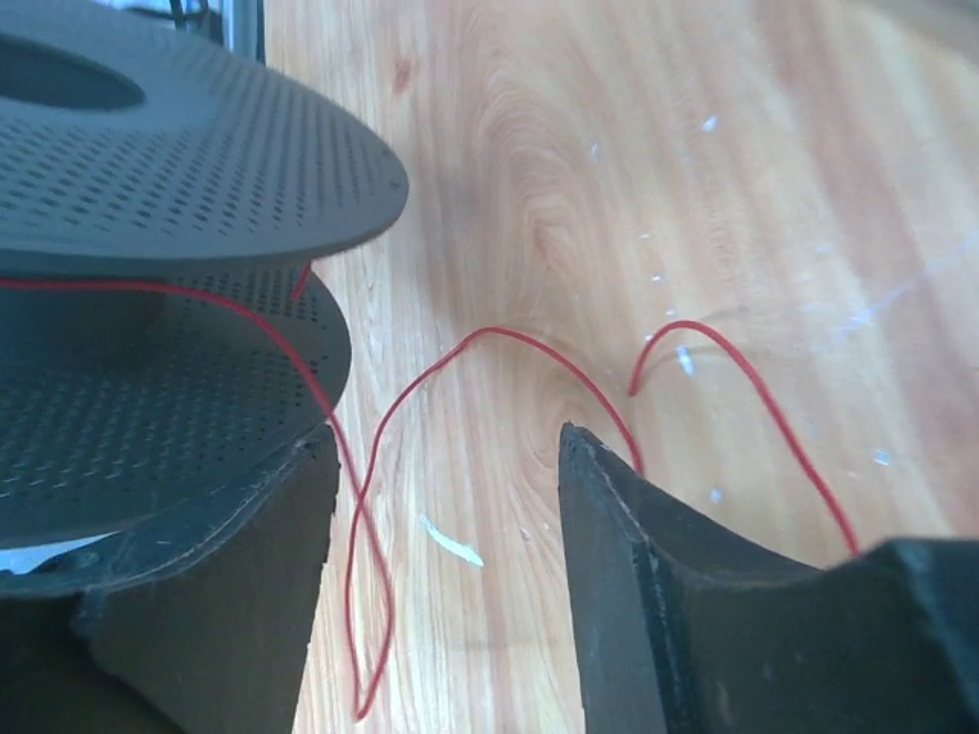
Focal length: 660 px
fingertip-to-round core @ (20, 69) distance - 14.9 cm
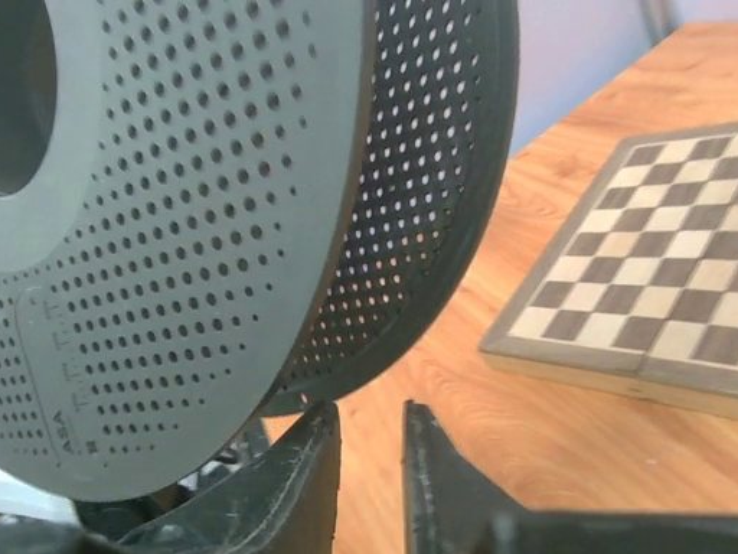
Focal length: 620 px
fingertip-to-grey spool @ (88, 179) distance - 7.8 cm
